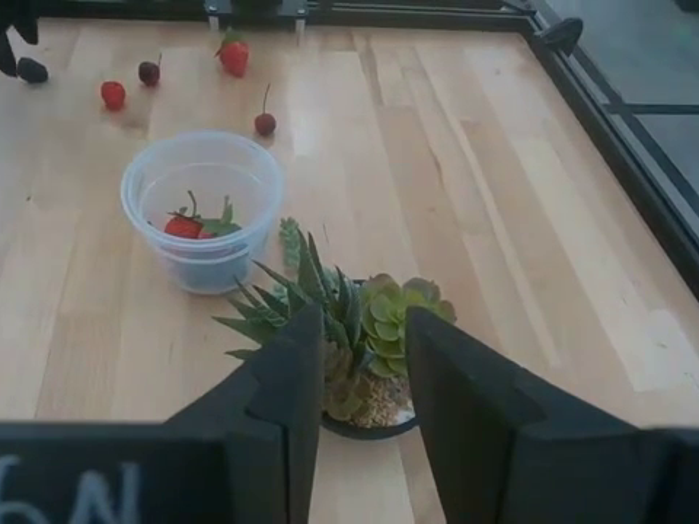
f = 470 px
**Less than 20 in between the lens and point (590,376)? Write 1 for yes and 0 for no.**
1

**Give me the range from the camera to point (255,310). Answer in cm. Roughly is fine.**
25 cm

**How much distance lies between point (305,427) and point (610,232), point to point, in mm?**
464 mm

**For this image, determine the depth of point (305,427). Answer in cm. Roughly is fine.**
8 cm

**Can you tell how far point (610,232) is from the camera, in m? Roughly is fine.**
0.46 m

